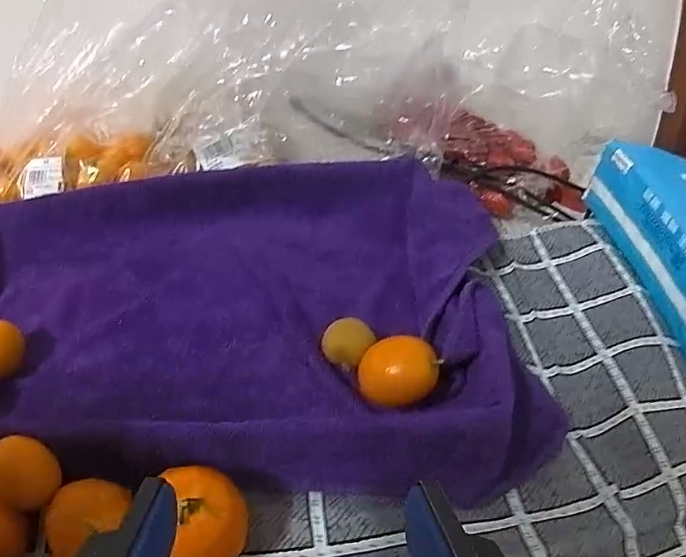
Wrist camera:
Q: What is the distance between the camera and pixel [418, 108] in mm?
A: 332 millimeters
Q: Report the depth value at pixel [254, 373]. (Unit: mm)
A: 246 millimeters
Q: Tell me the distance from the viewpoint to pixel [500, 105]. (Unit: mm)
A: 407 millimeters
Q: Quick one: depth of pixel [375, 266] in mm?
A: 307 millimeters
Q: How much distance separates the camera from pixel [618, 365] in mm?
A: 242 millimeters
